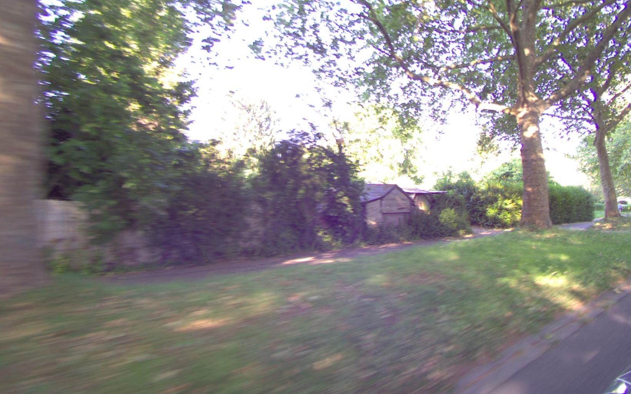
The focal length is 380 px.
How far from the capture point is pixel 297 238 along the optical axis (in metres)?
13.3

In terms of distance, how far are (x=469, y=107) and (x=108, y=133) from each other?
17.1m

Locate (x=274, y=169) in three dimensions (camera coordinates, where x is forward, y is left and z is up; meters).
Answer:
(12.73, 1.36, 0.88)

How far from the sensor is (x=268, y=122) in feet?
241

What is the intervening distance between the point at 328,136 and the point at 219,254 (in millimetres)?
6943

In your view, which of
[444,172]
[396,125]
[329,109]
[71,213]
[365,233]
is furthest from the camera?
[444,172]

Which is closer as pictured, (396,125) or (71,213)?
(71,213)

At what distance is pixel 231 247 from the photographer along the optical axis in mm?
11469

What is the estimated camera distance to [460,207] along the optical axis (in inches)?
796

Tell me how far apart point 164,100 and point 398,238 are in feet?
34.2

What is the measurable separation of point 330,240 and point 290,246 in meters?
1.87

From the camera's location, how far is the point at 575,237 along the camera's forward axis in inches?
431

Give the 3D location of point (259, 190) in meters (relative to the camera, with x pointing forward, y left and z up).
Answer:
(11.12, 1.61, 0.18)

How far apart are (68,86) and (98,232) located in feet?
14.5

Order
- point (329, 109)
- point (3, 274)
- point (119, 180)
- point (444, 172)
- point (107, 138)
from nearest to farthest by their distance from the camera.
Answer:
point (3, 274)
point (119, 180)
point (107, 138)
point (329, 109)
point (444, 172)

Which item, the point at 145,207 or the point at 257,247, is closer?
the point at 145,207

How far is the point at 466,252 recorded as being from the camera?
774 cm

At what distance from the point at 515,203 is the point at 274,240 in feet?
54.9

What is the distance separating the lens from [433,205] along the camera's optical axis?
19645mm

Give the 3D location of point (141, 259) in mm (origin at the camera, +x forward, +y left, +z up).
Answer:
(9927, 4464, -1552)

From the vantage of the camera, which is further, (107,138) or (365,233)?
(365,233)

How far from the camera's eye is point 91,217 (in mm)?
9252

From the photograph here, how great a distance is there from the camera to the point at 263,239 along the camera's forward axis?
12.3 metres
